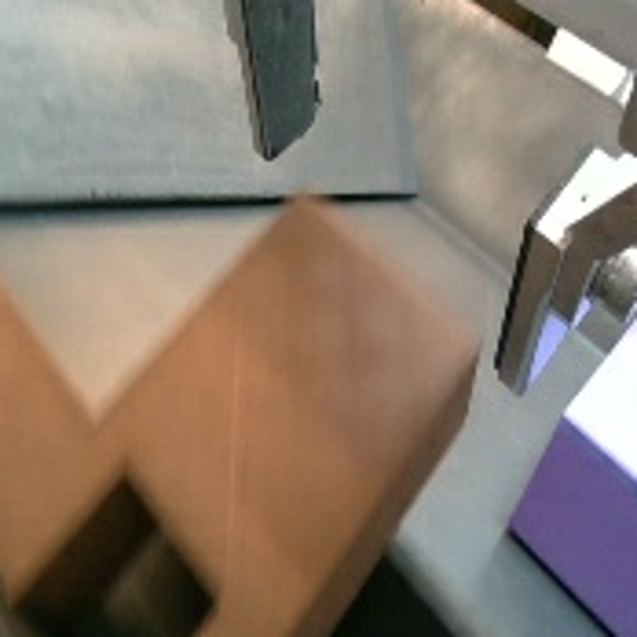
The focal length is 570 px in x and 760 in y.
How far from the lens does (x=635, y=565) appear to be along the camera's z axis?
22.1 cm

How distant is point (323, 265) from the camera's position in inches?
5.76

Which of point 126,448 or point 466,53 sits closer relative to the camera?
point 126,448

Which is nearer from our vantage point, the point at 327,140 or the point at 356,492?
the point at 356,492

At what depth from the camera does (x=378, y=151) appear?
536 millimetres

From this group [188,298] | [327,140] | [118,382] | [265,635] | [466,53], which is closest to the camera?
[265,635]

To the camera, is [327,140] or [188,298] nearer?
[188,298]

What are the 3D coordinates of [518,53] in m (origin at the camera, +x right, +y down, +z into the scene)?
(0.192, -0.191, 0.542)

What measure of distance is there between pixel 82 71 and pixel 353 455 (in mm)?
256

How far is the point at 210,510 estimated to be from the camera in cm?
12.2

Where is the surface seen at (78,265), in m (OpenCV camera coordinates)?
(-0.110, -0.018, 0.272)

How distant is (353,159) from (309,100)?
0.337 meters

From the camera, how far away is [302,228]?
0.152 meters

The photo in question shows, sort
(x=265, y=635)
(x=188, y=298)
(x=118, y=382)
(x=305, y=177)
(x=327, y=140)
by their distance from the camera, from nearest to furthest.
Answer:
(x=265, y=635) → (x=118, y=382) → (x=188, y=298) → (x=305, y=177) → (x=327, y=140)

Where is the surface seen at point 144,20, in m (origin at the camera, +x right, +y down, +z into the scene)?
(-0.102, -0.132, 0.349)

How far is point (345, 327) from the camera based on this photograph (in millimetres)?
138

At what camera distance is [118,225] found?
0.311 metres

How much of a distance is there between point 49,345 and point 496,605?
0.192 m

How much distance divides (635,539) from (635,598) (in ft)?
0.063

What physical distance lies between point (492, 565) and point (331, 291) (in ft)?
0.477

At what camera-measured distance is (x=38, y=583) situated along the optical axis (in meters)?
0.124

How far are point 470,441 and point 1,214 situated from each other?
24.5 cm

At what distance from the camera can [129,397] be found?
0.136 meters
